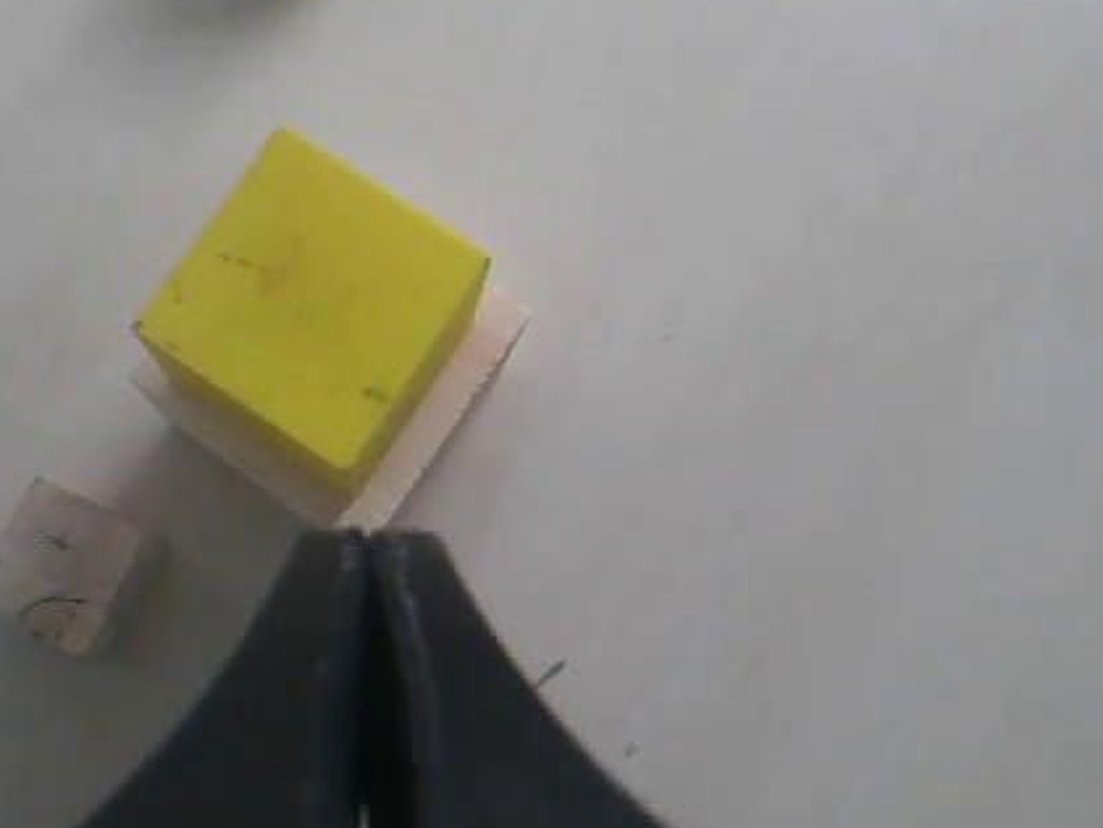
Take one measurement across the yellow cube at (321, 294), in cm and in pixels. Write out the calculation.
Physical span ≈ 6.1 cm
Opposite edges: (241, 416), (390, 193)
Span in the image = √((390 - 241)² + (416 - 193)²) = 268 px
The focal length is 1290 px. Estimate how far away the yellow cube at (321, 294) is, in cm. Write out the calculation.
Depth = focal length · physical span / span in the image = 1290 · 6.1 / 268 = 29.4 cm
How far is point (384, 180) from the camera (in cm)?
44.5
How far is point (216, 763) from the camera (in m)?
0.078
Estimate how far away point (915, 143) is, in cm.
44.8
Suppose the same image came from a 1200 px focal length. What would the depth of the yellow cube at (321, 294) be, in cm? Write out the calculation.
Depth = focal length · physical span / span in the image = 1200 · 6.1 / 268 = 27.3 cm
